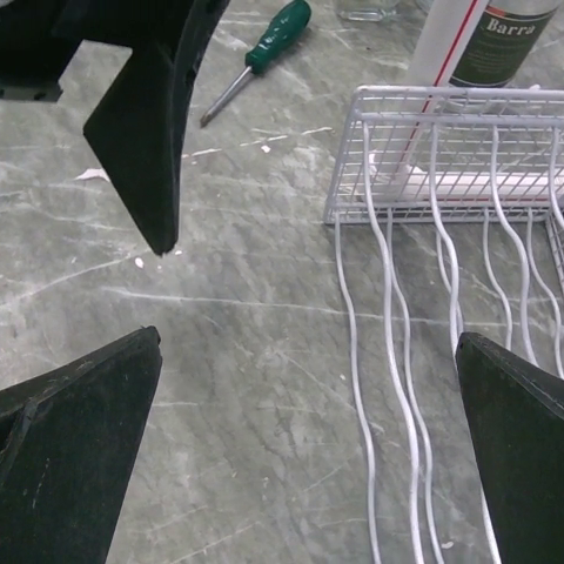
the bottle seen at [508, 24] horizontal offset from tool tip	right: 14.4 cm
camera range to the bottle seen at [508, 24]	38.5 cm
